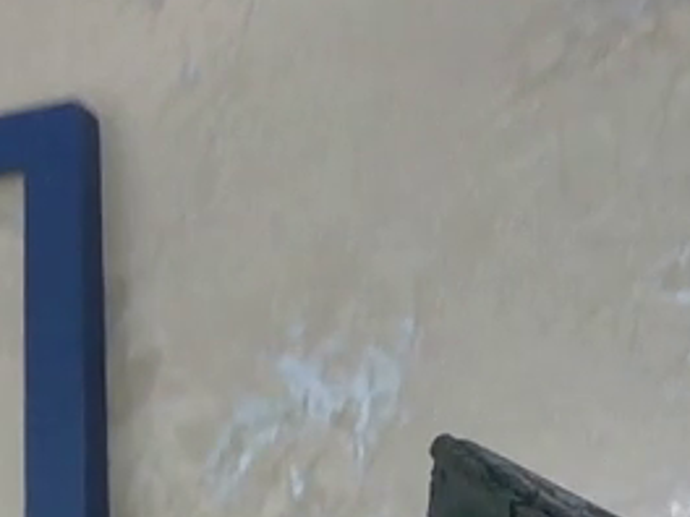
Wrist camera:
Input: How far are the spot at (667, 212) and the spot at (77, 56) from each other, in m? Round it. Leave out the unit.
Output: 0.20
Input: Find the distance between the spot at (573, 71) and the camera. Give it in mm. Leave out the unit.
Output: 362
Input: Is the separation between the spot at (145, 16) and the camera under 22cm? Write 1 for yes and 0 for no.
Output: 0
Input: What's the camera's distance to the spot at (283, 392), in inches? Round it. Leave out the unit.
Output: 14
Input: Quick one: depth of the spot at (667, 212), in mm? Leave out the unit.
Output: 346
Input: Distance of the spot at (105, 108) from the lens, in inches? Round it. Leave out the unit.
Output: 15
